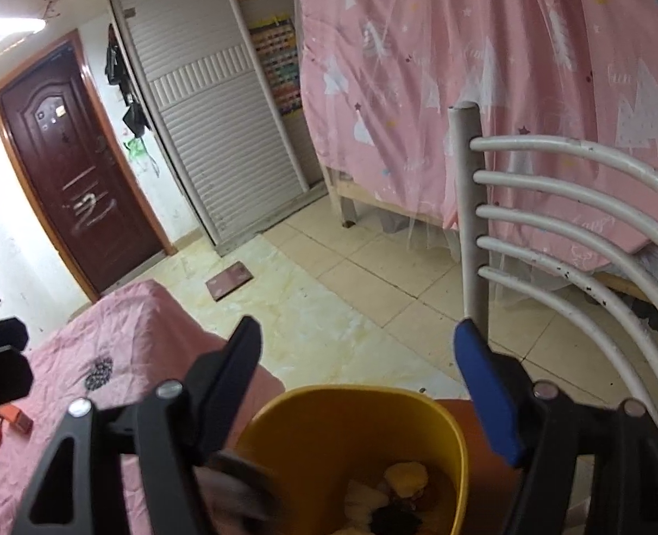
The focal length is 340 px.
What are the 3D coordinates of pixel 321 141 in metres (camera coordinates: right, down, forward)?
(-0.042, -0.635, 1.608)

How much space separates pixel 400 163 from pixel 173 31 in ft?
5.24

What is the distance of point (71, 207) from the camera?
204.7 centimetres

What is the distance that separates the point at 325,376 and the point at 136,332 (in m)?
0.90

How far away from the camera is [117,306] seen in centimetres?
37.3

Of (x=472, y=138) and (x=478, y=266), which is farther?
(x=478, y=266)

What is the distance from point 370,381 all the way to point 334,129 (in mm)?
1112

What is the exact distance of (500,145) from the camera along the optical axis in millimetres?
251

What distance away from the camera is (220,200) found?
6.725ft

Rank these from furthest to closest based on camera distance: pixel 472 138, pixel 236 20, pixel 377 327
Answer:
pixel 236 20 > pixel 377 327 > pixel 472 138

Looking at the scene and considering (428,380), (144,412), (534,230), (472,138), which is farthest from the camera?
(428,380)

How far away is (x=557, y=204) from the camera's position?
2.523 ft

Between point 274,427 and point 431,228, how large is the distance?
42.52 inches

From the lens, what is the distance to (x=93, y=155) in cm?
204.9

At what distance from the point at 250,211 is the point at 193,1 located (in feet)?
4.82

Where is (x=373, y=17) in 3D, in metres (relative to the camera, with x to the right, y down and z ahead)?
(0.150, -0.943, 1.004)

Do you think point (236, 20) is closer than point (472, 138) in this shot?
No

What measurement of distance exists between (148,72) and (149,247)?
145.6cm

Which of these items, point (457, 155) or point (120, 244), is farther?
point (120, 244)

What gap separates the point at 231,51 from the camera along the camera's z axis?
1705 millimetres

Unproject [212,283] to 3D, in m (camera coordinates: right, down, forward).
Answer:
(-0.704, 0.103, 1.934)

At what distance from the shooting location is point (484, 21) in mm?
667

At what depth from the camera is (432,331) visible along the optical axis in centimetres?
113.0
